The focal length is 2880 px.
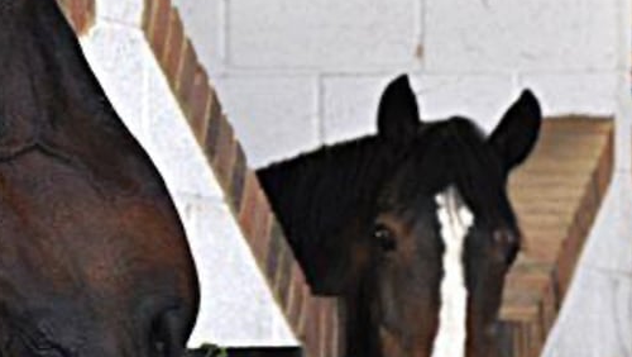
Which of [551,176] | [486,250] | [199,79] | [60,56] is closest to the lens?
[60,56]

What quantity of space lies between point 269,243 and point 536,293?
5.32ft

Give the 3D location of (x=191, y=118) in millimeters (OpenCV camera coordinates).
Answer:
(-140, -68, 3237)

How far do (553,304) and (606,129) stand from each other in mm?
398

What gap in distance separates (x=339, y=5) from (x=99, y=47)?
2104mm

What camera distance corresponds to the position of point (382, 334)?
4.37 metres

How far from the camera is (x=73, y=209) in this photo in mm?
1685

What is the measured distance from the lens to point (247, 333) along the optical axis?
3450 millimetres

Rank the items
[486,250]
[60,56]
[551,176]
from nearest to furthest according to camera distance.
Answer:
[60,56]
[486,250]
[551,176]

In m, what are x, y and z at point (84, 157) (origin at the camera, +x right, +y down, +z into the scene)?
(-0.14, -0.01, 1.69)

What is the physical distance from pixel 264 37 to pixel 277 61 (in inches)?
1.9

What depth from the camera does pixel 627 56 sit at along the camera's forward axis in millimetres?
5434

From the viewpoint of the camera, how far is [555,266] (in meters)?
5.12

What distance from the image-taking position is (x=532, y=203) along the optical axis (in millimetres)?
5318

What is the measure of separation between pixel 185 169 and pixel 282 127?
1.77 m

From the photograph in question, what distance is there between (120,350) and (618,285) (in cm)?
394

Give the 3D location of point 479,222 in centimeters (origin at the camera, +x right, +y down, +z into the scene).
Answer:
(25, 7, 436)

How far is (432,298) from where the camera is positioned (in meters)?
4.33

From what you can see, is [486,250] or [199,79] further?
[486,250]

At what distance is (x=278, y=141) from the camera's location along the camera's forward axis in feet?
16.4

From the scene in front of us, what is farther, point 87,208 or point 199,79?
point 199,79

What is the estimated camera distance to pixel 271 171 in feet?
15.5

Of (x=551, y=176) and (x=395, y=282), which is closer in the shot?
(x=395, y=282)
